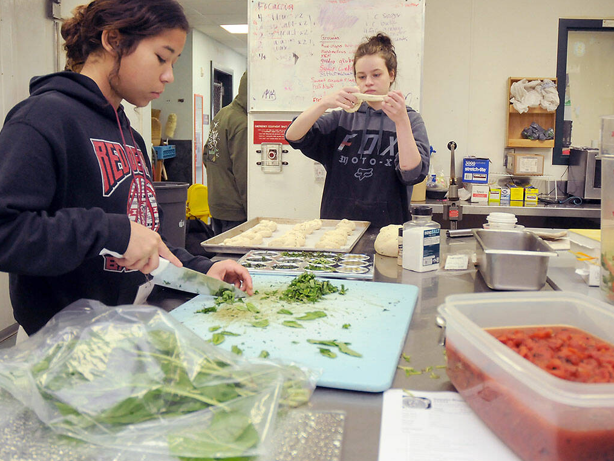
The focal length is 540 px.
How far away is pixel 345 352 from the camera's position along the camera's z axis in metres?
1.14

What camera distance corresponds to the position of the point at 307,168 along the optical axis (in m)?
4.30

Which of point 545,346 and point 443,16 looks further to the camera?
point 443,16

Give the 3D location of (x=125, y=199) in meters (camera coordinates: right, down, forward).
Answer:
(-0.50, -0.08, 1.49)

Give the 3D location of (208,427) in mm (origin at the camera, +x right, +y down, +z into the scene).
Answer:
(-136, 272, 754)

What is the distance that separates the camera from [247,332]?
1.27m

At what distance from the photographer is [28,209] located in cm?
116

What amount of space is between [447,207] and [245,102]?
71.0 inches

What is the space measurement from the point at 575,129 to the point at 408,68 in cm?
174

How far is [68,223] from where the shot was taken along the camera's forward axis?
3.81ft

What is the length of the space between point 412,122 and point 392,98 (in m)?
0.39

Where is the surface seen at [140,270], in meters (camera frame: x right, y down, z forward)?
(-0.41, 0.10, 1.34)

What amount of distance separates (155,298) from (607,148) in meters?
1.35

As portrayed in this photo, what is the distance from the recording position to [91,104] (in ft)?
4.77

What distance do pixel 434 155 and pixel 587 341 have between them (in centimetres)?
400

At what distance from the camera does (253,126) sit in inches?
169

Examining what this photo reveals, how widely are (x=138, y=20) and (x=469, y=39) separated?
3944 millimetres

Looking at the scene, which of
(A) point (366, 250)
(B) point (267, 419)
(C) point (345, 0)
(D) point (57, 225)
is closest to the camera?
(B) point (267, 419)

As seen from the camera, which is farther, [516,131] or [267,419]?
[516,131]

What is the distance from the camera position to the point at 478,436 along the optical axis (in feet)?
2.72

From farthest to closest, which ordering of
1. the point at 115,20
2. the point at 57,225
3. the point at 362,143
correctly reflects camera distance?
the point at 362,143
the point at 115,20
the point at 57,225

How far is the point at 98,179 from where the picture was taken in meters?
1.39

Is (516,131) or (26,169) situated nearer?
(26,169)
